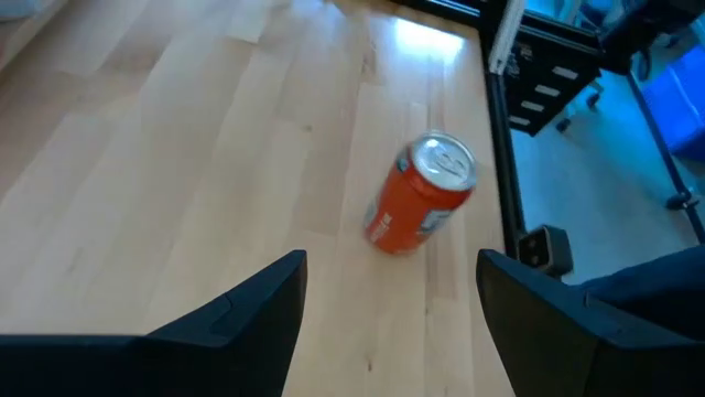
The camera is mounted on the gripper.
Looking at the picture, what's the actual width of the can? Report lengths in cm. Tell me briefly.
The true width of the can is 6.0 centimetres.
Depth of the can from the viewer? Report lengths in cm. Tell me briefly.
The depth of the can is 26.0 centimetres.
